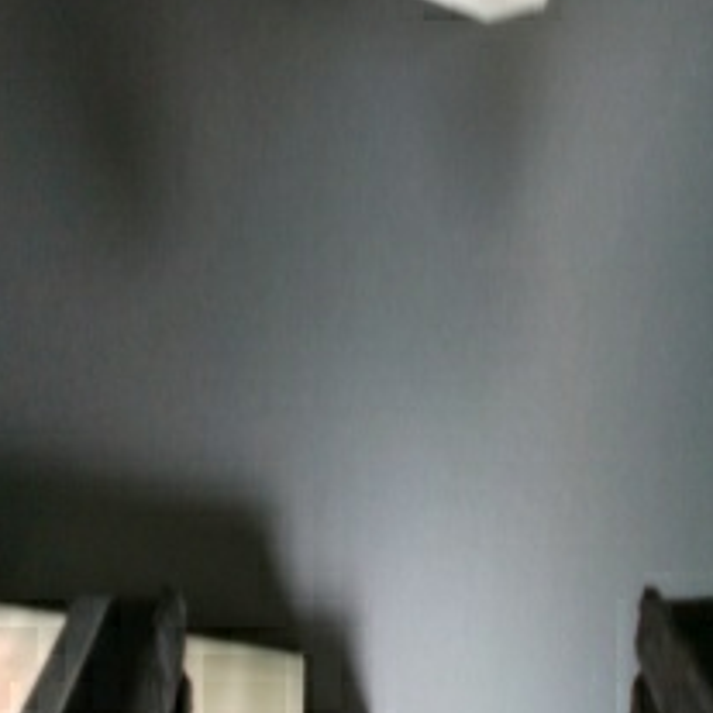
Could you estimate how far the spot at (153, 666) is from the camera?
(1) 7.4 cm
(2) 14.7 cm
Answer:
(1) 7.4 cm
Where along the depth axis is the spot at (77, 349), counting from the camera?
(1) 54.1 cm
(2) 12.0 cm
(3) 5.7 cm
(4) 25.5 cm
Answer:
(2) 12.0 cm
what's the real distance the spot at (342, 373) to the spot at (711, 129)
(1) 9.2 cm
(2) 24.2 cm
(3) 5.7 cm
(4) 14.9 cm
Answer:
(1) 9.2 cm
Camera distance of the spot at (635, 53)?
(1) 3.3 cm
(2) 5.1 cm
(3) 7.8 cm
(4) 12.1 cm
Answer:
(4) 12.1 cm
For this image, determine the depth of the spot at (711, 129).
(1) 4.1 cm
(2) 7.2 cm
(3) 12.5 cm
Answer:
(3) 12.5 cm
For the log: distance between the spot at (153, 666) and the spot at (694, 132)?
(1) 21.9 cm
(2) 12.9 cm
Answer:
(2) 12.9 cm
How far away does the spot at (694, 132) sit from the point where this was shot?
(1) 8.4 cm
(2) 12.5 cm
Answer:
(2) 12.5 cm
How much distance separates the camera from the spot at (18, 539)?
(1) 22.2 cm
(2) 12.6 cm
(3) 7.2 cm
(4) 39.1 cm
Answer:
(2) 12.6 cm
